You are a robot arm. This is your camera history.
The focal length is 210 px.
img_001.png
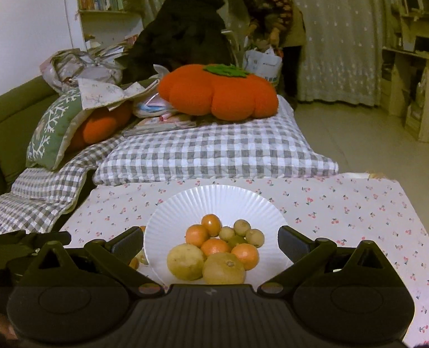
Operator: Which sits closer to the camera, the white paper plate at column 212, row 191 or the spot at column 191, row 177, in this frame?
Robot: white paper plate at column 212, row 191
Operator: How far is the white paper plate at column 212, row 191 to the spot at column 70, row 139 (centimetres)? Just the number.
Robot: 50.9
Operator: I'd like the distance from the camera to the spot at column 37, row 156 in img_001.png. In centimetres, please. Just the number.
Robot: 49.6
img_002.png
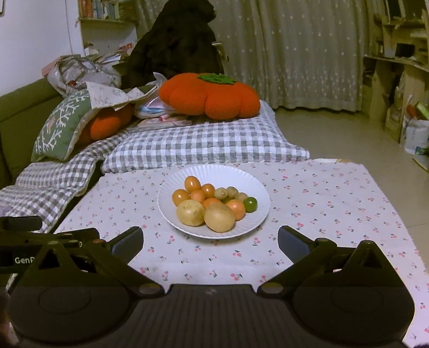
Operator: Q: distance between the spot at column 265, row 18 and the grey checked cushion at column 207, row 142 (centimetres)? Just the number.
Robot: 179.2
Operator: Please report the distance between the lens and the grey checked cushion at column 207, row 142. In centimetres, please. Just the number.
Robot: 57.0
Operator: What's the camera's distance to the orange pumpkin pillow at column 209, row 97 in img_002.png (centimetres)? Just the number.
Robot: 61.9
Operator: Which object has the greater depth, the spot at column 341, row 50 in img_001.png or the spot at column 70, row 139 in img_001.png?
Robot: spot at column 341, row 50 in img_001.png
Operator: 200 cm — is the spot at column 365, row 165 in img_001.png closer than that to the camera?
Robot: yes
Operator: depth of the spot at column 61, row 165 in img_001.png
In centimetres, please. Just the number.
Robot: 52.8
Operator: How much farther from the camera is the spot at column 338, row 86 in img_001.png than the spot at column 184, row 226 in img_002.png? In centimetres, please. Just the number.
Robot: 131.1
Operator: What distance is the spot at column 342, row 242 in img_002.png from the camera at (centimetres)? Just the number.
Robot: 29.3
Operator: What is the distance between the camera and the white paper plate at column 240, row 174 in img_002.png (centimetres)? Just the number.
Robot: 45.6
